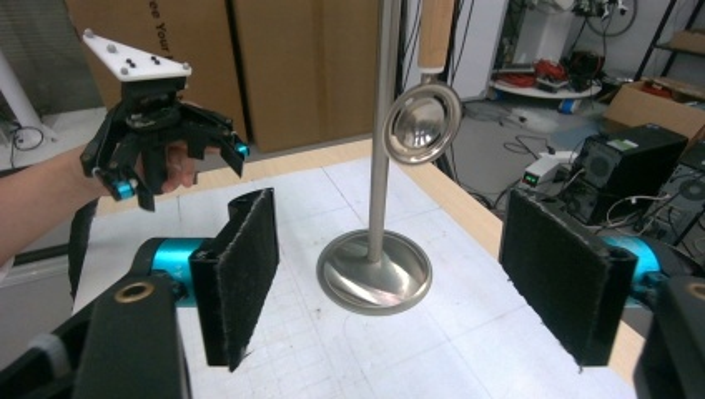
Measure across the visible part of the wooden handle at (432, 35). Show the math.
Real size ≈ 1.8 cm
Edge pixels: (421, 34), (447, 37)
Size in the image = √((447 - 421)² + (37 - 34)²) = 26 px
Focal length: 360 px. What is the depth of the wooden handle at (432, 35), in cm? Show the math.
Depth = focal length · real size / size in the image = 360 · 1.8 / 26 = 24.9 cm
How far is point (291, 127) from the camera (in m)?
2.041
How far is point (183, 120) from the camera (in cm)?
37.3
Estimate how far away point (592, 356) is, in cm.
7.4
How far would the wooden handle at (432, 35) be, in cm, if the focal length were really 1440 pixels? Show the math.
Depth = focal length · real size / size in the image = 1440 · 1.8 / 26 = 99.7 cm
